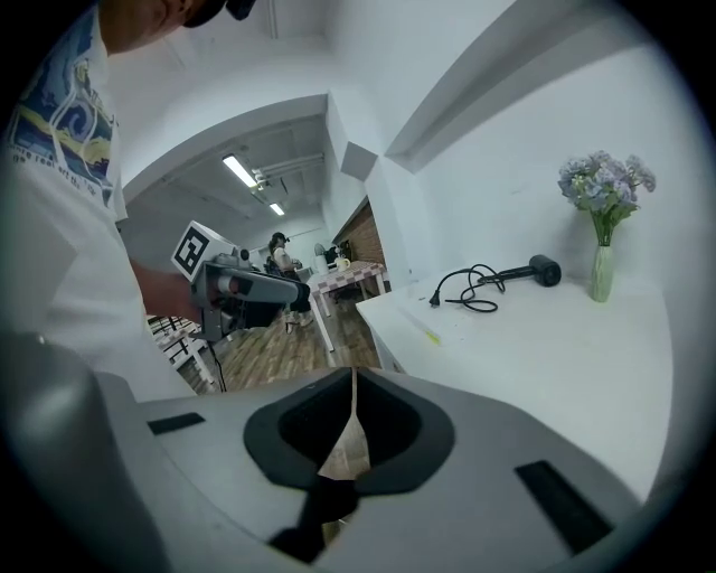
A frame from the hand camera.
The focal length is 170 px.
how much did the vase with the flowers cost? can't tell from a photo
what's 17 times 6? 102
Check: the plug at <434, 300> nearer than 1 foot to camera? no
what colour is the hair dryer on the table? black
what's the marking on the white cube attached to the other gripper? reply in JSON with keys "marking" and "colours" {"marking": "square fiducial-style tag", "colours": ["black", "white"]}
